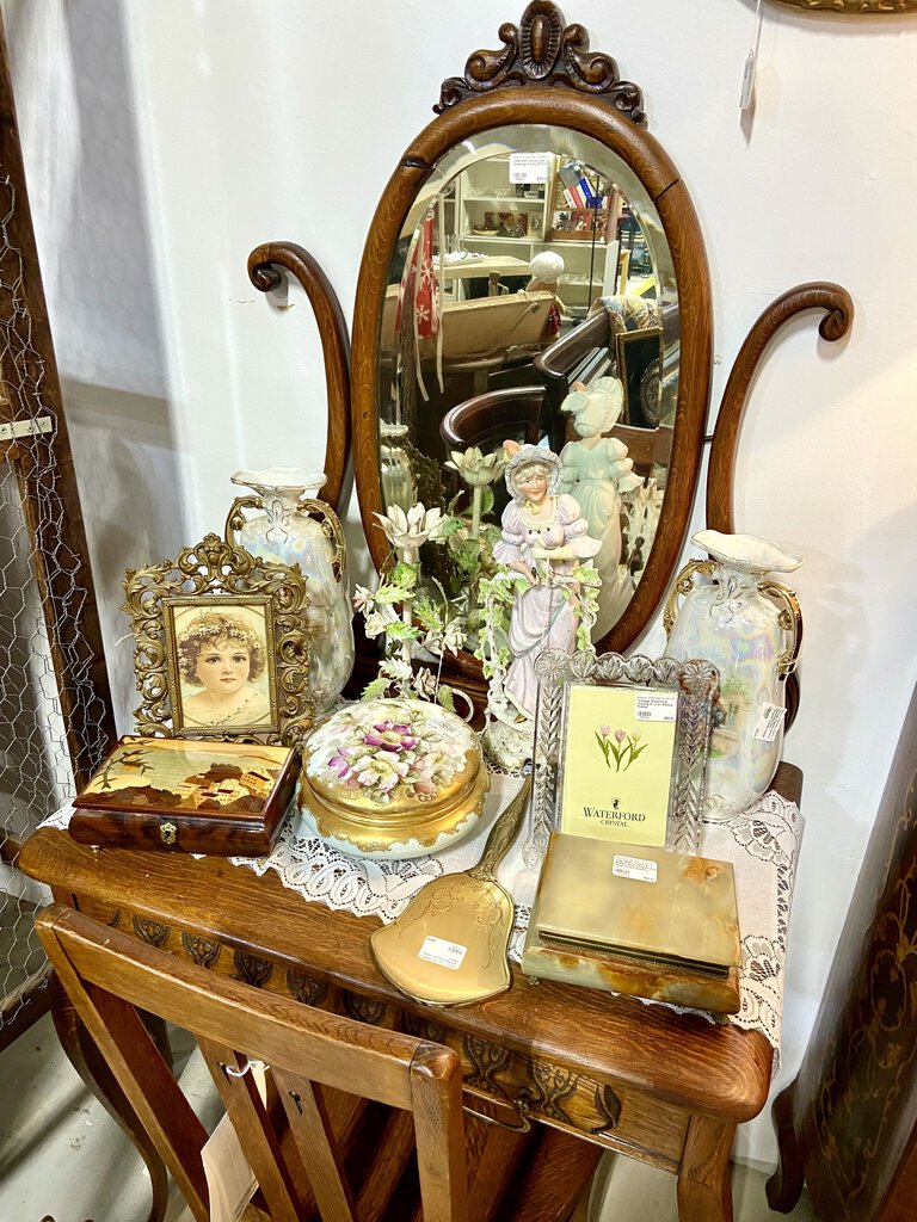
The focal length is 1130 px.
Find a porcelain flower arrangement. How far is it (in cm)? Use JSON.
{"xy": [410, 611], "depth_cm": 128.4}
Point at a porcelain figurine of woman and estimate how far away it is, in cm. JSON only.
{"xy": [539, 560], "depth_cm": 118.8}
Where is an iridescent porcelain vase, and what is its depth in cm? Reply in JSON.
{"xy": [739, 655], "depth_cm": 115.0}
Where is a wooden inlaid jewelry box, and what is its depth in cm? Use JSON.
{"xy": [188, 796], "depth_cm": 115.8}
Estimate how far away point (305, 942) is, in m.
1.057
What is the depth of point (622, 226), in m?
1.148
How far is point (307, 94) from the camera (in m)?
1.239
